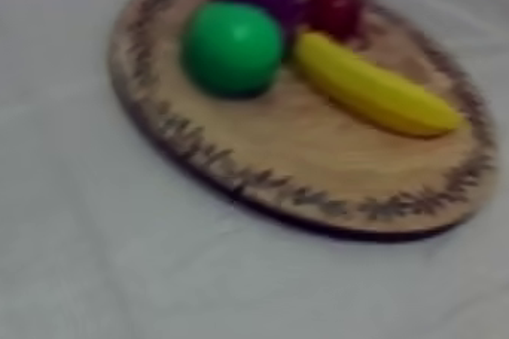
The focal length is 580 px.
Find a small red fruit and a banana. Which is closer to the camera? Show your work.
Small red fruit: pixel (335, 11), depth ≈ 43.0 cm
Banana: pixel (375, 89), depth ≈ 38.9 cm
Comparison: 38.9 < 43.0
Closer: banana
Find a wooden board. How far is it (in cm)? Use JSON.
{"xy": [353, 171], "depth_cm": 37.2}
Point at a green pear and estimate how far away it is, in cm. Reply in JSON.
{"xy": [231, 48], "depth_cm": 35.0}
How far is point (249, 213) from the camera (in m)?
0.332
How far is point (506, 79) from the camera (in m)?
0.531
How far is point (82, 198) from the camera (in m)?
0.300
